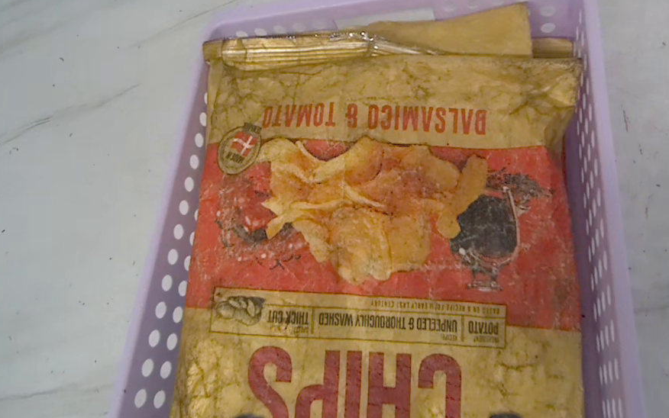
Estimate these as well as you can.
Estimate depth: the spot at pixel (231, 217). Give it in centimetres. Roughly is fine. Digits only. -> 30
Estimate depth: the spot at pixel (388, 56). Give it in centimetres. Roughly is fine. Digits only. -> 29
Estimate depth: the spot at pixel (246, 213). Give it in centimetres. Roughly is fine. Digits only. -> 30
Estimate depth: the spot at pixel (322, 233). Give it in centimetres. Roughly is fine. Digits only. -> 29
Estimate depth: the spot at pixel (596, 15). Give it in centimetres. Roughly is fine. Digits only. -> 26
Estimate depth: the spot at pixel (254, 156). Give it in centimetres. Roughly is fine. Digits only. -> 31
